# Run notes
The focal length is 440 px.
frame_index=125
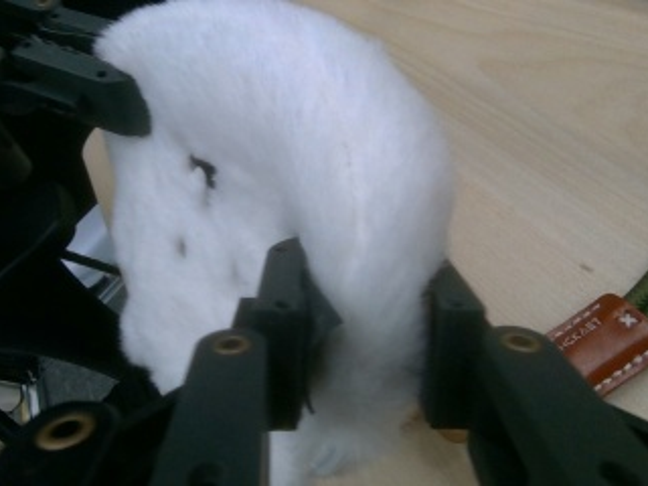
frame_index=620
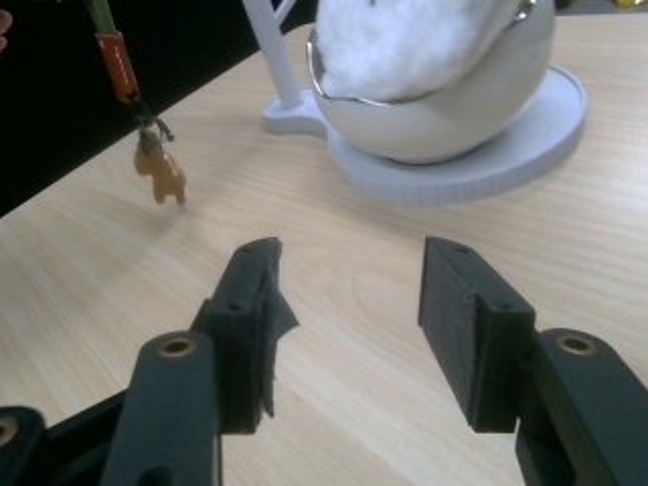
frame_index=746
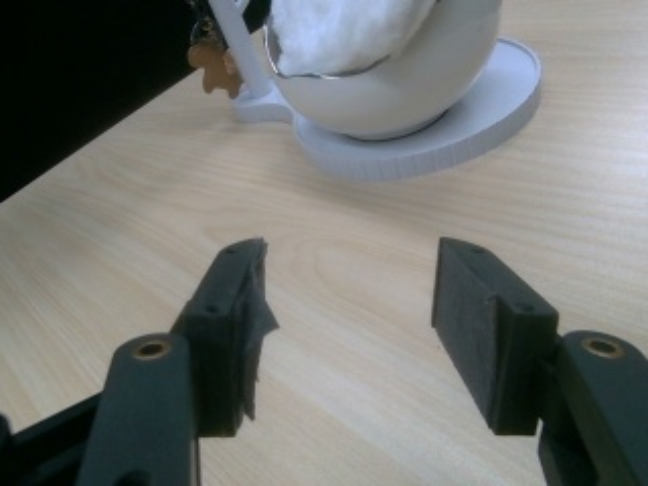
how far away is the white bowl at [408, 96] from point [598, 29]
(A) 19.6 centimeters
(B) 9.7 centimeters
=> A
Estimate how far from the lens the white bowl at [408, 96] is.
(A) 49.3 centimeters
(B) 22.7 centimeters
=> B
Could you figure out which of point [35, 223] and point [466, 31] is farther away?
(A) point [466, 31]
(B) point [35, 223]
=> B
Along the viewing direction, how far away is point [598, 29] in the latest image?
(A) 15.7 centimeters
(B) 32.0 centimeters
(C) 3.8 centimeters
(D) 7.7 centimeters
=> B
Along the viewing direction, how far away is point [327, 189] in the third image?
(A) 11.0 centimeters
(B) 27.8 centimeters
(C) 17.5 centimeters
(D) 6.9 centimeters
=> B
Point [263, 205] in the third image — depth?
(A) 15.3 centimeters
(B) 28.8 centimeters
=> B
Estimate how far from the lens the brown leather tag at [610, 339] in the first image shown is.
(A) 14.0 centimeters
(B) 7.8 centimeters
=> A
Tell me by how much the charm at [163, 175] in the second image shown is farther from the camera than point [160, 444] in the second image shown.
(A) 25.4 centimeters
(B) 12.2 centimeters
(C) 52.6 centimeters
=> A
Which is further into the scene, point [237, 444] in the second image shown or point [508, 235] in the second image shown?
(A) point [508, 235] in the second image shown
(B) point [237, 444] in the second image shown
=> A
